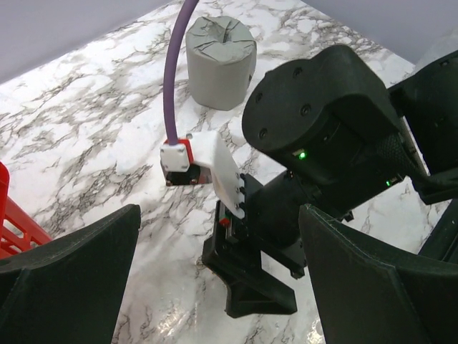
Q: To get to the grey roll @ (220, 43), must the red basket @ (13, 244) move right or left in the picture?
Options: right | left
A: right
Q: If the robot picked up the red basket @ (13, 244) and set it down at the grey roll, would the object move farther from the camera or closer to the camera?
Options: closer | farther
A: farther
Q: Does the red basket @ (13, 244) need to move down or up in the image so that it reaches the grey roll?
Options: down | up
A: up
